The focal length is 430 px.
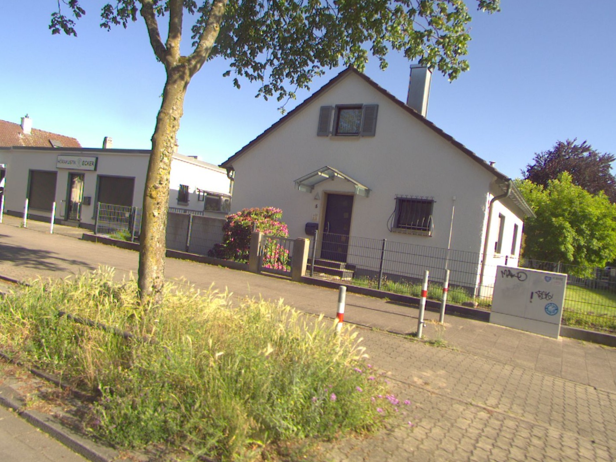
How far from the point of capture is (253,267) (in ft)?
36.3

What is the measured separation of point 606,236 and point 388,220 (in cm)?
1687

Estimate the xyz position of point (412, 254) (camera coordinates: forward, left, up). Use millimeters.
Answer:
(11878, -2893, -620)

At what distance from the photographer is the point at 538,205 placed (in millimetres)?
24729

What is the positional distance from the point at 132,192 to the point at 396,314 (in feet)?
46.0

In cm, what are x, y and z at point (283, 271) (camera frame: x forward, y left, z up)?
(1220, 70, -111)

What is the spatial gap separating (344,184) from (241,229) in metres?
3.45

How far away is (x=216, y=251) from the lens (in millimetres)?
12861

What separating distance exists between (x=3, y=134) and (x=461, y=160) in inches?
1413

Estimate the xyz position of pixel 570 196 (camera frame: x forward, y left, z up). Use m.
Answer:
(22.93, -14.13, 1.77)

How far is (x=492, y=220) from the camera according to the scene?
1148cm

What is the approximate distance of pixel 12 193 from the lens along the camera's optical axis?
2319 cm

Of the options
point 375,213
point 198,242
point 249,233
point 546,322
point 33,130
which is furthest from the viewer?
point 33,130

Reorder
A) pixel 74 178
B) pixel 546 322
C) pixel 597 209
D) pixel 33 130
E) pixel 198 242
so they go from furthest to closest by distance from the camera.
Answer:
1. pixel 33 130
2. pixel 597 209
3. pixel 74 178
4. pixel 198 242
5. pixel 546 322

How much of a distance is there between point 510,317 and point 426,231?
4.56 m

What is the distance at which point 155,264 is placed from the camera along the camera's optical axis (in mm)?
4729

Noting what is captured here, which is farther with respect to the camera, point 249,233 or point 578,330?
point 249,233

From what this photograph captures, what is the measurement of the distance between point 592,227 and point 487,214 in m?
15.6

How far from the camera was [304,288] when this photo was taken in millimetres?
9666

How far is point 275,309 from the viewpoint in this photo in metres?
7.29

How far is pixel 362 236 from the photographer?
12.7 meters

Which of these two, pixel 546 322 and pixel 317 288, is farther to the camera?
pixel 317 288

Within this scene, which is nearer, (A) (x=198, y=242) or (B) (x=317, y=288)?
(B) (x=317, y=288)
